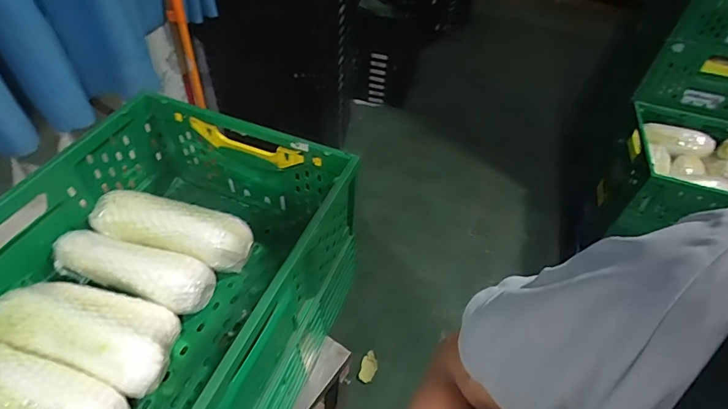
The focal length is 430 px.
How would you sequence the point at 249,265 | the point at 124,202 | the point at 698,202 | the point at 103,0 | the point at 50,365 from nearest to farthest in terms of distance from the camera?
1. the point at 50,365
2. the point at 124,202
3. the point at 249,265
4. the point at 103,0
5. the point at 698,202

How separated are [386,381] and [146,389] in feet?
2.893

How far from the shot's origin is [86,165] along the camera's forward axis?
0.670 m

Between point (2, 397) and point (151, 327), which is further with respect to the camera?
point (151, 327)

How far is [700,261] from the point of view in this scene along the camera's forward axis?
16.3 centimetres

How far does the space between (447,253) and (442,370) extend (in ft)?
4.280

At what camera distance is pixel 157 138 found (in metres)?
0.799

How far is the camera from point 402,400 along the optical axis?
1293mm

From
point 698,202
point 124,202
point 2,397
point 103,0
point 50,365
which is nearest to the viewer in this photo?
point 2,397

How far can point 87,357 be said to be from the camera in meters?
0.556

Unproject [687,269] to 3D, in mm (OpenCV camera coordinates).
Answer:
(122, 25, 163)

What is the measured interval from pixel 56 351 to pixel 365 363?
3.004ft

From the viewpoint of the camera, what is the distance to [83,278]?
64.5cm

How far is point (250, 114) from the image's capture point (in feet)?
5.034

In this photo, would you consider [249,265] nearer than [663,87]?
Yes

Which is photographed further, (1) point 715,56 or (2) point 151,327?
(1) point 715,56

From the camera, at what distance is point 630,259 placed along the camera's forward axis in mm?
189

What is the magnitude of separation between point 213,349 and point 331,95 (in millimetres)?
1052

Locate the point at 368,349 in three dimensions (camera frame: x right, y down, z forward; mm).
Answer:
(14, 452, 1351)

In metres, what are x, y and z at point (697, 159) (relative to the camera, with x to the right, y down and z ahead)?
(0.962, -0.130, 1.254)

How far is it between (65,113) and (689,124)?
1697 millimetres

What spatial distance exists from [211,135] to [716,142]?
4.623 ft

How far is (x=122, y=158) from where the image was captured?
0.735 metres
